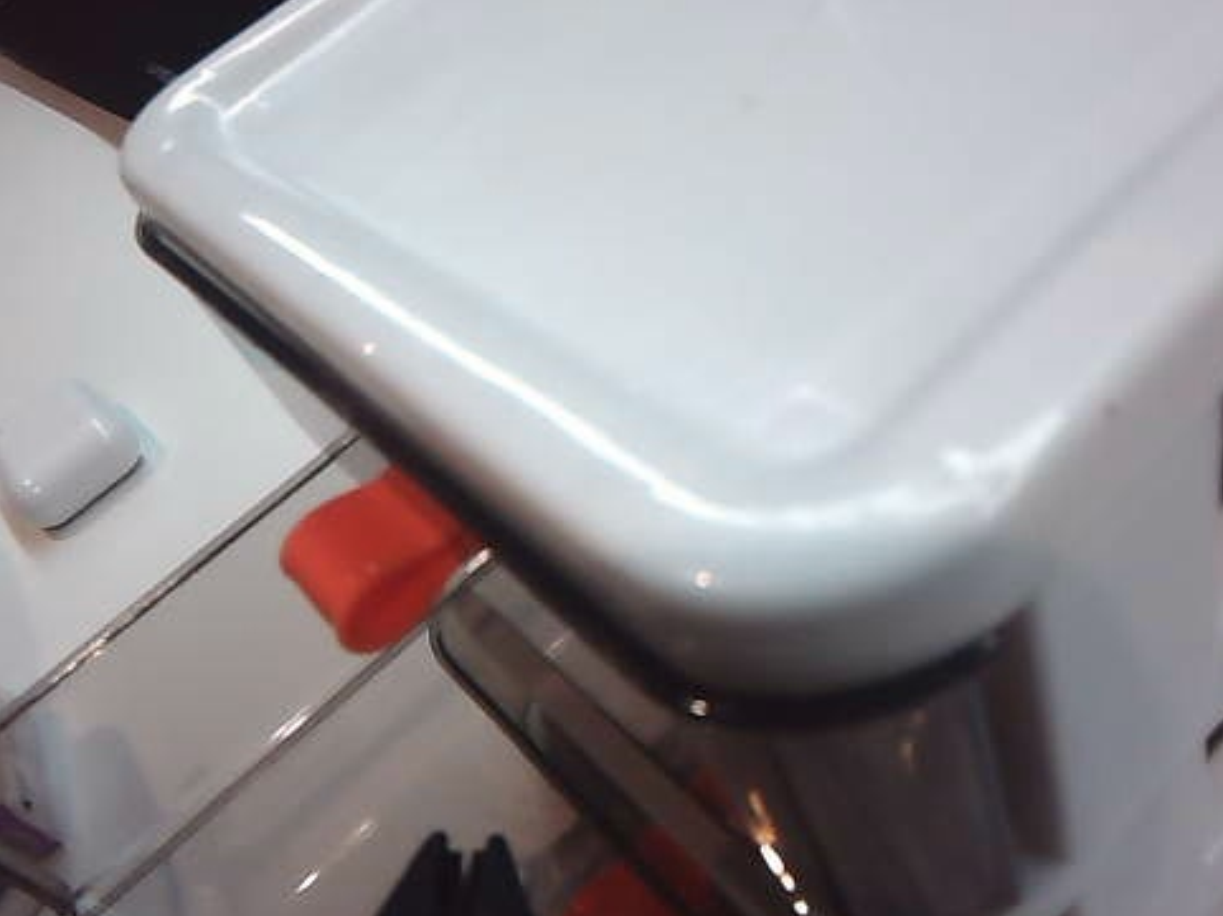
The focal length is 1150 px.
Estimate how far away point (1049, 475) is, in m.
0.07
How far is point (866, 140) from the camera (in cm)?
9.9
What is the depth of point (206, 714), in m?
0.30
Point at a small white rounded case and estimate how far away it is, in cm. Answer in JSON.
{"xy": [69, 458], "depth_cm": 36.9}
